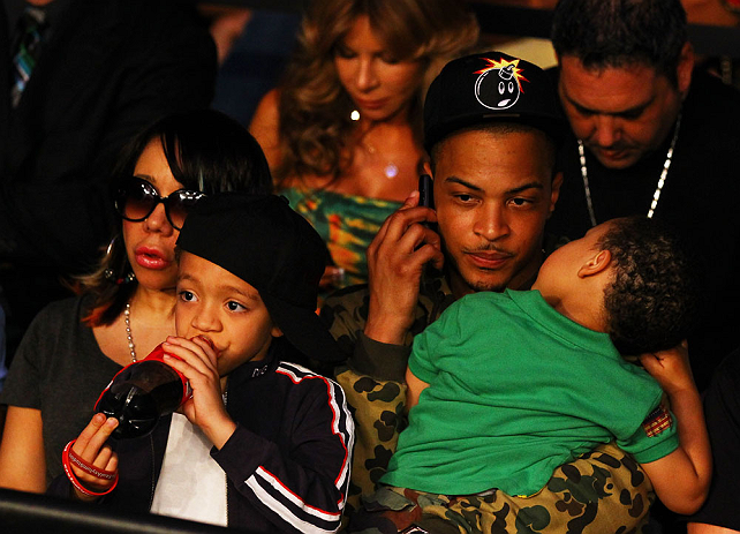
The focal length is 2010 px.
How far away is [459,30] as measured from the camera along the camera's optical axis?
6797 mm

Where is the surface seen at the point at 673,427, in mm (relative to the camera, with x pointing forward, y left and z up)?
(4293, -650, -343)

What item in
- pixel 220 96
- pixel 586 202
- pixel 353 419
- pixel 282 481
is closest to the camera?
pixel 282 481

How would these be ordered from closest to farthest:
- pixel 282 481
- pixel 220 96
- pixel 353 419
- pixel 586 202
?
1. pixel 282 481
2. pixel 353 419
3. pixel 586 202
4. pixel 220 96

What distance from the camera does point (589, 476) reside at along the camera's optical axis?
4.25 m

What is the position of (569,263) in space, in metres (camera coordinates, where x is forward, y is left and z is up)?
(4.45, -0.44, 0.01)

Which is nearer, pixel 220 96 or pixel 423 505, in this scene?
pixel 423 505

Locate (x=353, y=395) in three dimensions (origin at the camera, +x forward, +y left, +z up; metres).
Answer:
(4.54, 0.04, -0.29)

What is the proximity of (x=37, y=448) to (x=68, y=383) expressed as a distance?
170mm

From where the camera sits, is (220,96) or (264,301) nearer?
(264,301)

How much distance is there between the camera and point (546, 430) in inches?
166

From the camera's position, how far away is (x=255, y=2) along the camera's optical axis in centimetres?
720

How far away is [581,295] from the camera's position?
4371 millimetres

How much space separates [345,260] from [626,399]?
283cm

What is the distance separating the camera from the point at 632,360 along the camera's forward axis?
15.3 ft

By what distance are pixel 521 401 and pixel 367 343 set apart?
1.70ft

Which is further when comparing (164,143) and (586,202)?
(586,202)

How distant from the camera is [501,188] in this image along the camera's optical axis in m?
4.58

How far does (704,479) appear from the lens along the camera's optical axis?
172 inches

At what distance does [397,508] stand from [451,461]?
155 mm

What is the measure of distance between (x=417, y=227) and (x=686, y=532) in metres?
1.06

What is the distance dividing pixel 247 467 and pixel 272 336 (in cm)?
63

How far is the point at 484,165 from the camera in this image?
461 cm
